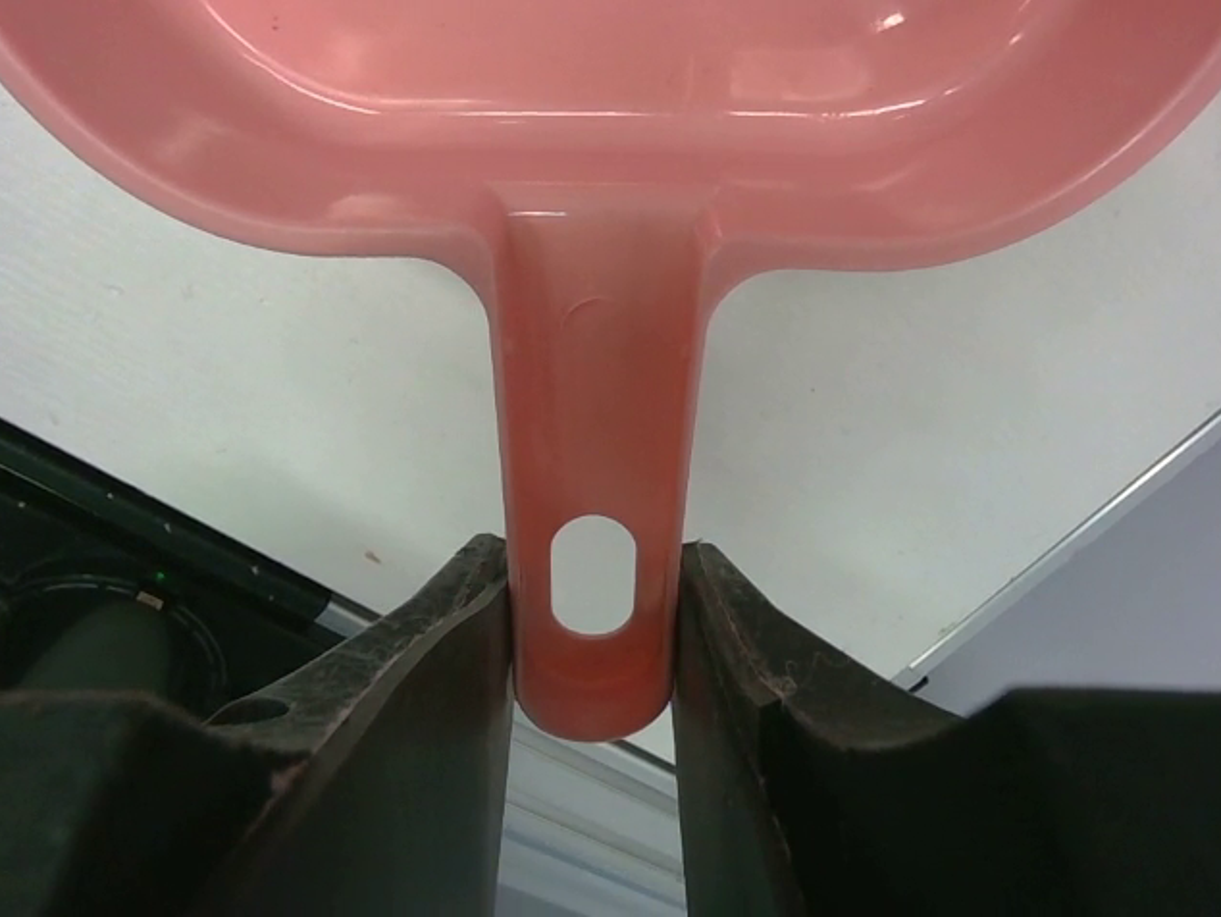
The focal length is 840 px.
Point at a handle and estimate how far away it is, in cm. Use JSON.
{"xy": [594, 305], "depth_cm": 10.1}
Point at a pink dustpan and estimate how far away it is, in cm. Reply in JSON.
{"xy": [628, 147], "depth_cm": 10.9}
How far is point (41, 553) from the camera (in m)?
0.24
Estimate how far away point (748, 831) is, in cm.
7.8
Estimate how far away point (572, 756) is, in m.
0.32
